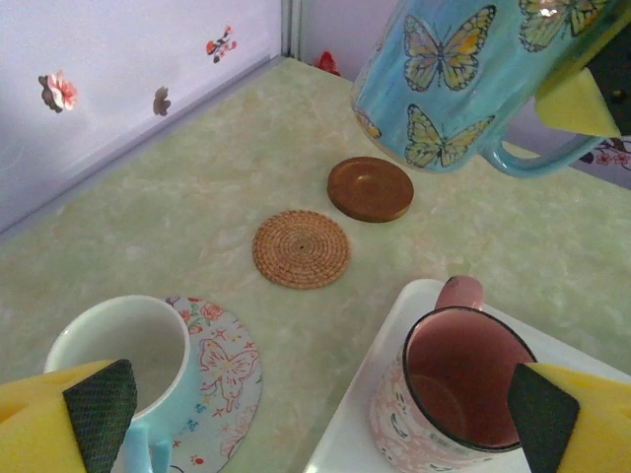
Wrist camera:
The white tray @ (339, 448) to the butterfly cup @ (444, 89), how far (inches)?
11 inches.

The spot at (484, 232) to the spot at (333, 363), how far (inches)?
10 inches.

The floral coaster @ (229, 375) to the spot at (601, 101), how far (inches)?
12 inches.

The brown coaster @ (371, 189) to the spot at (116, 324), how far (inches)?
13 inches.

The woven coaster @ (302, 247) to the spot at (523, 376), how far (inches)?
13 inches.

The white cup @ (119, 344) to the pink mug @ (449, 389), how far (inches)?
10 inches.

